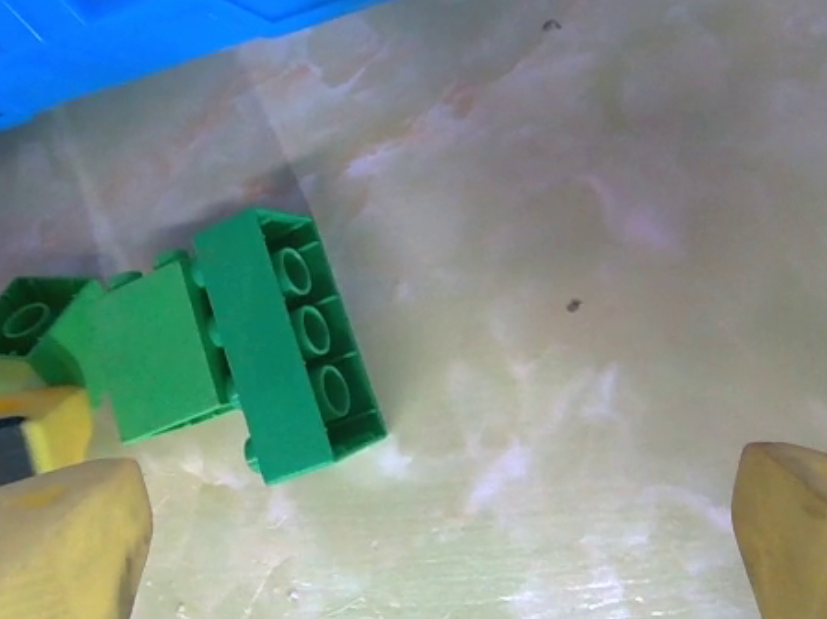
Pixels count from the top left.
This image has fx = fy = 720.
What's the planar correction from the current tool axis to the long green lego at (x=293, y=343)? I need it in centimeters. left 3 centimetres and down 3 centimetres
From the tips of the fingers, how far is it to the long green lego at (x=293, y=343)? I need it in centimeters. 8 centimetres
